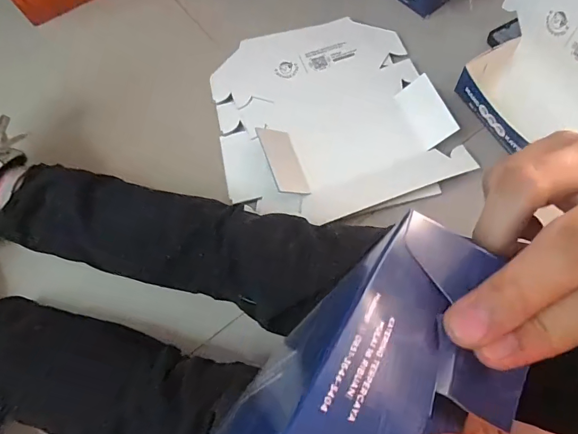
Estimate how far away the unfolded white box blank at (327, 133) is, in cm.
63.3
